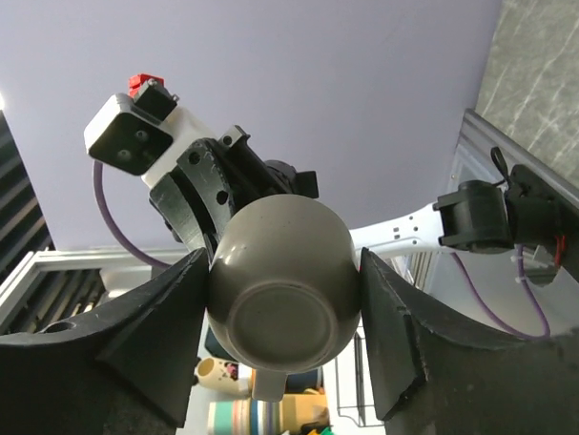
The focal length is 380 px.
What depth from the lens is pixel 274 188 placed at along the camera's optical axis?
244mm

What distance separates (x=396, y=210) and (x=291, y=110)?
0.323 meters

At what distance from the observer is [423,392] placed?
0.061m

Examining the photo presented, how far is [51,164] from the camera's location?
0.727 metres

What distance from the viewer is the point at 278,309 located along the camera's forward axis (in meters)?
0.124

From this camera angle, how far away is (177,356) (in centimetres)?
10.3

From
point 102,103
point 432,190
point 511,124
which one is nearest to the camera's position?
point 511,124

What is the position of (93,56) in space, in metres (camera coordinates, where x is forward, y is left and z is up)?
(0.621, 0.328, 0.268)

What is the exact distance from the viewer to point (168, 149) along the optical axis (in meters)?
0.256

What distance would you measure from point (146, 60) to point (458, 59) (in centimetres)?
53.8

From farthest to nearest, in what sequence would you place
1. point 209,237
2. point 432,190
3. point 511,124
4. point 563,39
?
point 432,190 → point 511,124 → point 563,39 → point 209,237

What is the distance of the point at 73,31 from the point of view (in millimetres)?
599

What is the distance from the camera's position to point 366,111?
69.1 cm

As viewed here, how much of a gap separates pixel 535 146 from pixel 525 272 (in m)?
0.183

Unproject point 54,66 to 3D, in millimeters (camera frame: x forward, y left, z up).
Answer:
(628, 395, 255)

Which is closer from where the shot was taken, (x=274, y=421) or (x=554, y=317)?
(x=554, y=317)

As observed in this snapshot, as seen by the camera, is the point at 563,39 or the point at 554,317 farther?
the point at 554,317

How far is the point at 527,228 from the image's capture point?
45.5 cm

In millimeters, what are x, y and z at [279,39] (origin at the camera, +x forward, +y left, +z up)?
(618, 17, 297)

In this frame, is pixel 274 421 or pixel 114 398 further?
pixel 274 421

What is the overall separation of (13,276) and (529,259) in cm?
94.5

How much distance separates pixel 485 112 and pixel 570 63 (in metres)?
0.200

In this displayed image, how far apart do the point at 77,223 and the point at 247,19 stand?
54.9cm
